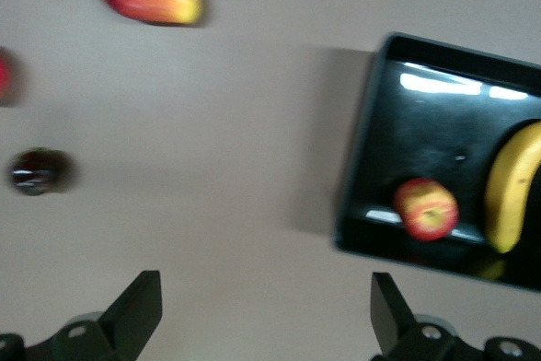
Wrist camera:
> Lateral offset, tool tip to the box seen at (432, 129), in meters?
0.201 m right
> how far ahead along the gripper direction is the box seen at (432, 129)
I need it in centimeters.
31.4 cm
